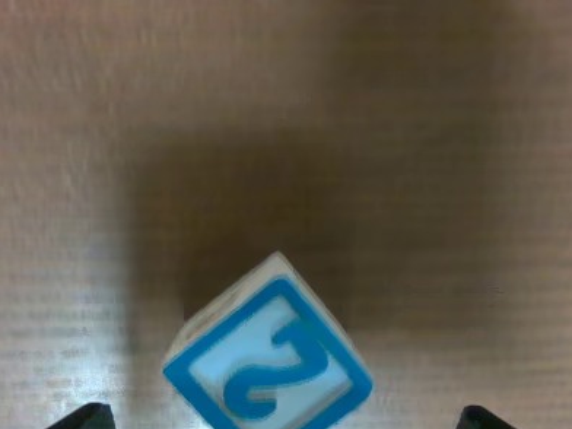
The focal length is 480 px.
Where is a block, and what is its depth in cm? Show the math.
Location: (266, 371)
Edge pixels: (203, 417), (332, 317)
Apparent span = √((332 − 203)² + (417 − 317)²) = 163 px
Real span ≈ 3.0 cm
Depth = focal length × real span / apparent span = 480 × 3.0 / 163 = 8.8 cm
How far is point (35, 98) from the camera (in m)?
0.107
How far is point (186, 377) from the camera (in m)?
0.086
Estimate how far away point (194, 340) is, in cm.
8.5
